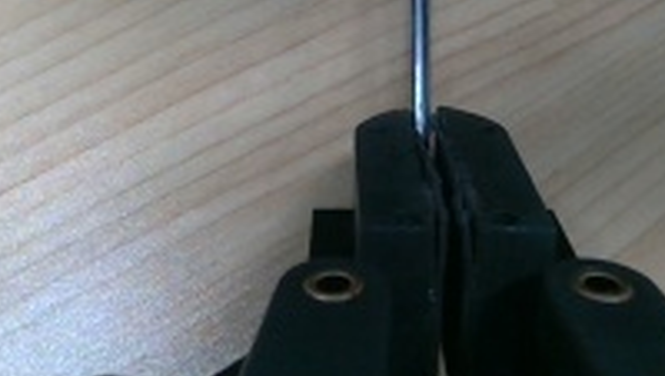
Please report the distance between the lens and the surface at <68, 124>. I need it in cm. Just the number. 12.8
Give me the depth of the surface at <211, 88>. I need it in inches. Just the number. 5.1
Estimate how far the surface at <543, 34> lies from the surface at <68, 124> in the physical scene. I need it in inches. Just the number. 3.4
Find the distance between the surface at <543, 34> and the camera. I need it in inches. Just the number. 5.1
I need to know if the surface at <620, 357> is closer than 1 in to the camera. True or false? False.
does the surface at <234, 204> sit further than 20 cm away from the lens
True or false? False.
